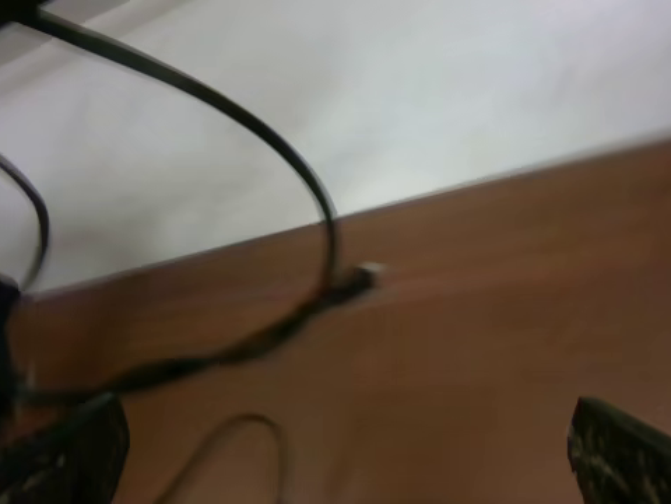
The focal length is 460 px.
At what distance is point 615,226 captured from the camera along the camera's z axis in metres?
0.50

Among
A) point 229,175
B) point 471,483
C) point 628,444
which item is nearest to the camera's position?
point 628,444

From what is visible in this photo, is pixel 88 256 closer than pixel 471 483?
No

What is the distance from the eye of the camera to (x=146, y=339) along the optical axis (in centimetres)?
74.6

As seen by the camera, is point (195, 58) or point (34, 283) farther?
point (34, 283)

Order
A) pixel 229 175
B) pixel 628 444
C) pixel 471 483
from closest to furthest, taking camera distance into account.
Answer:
pixel 628 444, pixel 471 483, pixel 229 175

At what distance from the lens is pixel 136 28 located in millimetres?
393

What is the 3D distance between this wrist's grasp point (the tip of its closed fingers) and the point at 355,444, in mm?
477

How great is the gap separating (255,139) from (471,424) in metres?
0.40

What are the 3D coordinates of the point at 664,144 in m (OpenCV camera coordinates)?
(0.385, -0.125, 0.513)

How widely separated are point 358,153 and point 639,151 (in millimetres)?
333

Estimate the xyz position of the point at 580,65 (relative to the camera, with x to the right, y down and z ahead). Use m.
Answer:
(0.237, -0.180, 0.426)

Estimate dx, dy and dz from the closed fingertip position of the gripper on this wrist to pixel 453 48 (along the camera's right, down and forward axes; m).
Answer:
(0.105, -0.220, 0.314)

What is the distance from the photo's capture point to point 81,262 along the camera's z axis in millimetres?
796

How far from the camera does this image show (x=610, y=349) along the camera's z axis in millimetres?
456

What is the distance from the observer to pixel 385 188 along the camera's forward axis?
0.61 meters

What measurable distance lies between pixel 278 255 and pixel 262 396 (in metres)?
0.21

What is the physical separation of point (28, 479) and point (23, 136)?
0.56m

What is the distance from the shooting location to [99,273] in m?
0.84

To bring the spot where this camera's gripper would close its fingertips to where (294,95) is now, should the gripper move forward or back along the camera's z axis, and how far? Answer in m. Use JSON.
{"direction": "forward", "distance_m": 0.365}

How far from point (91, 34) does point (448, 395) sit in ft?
1.66

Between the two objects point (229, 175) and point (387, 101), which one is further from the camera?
point (229, 175)

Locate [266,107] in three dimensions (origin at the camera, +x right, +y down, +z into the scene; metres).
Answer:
(-0.071, -0.150, 0.474)

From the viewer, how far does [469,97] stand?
462 mm

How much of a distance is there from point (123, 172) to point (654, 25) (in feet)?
1.92

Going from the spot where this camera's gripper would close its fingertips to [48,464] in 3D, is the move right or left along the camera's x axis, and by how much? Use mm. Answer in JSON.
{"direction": "left", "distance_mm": 48}

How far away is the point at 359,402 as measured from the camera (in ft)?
1.80
